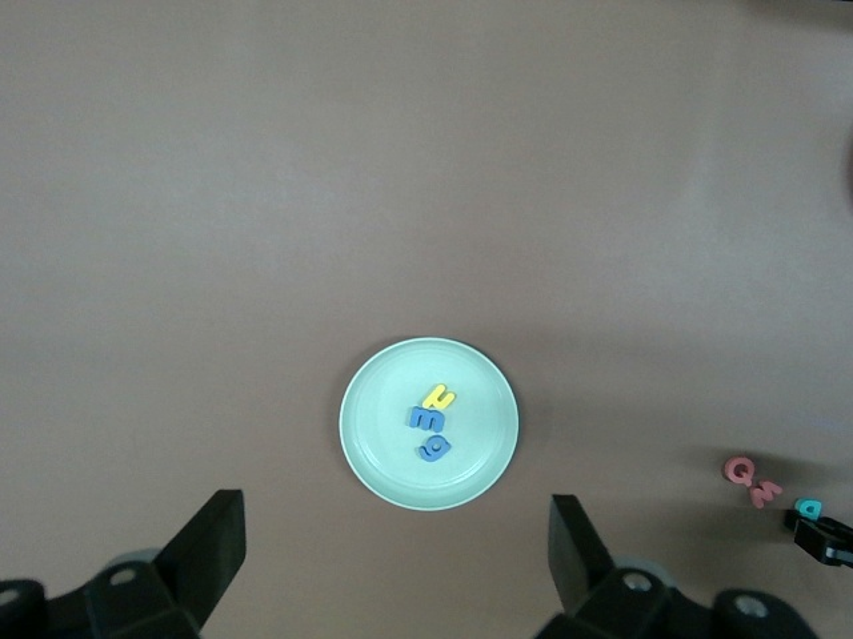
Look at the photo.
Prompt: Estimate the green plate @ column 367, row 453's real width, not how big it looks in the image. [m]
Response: 0.201 m

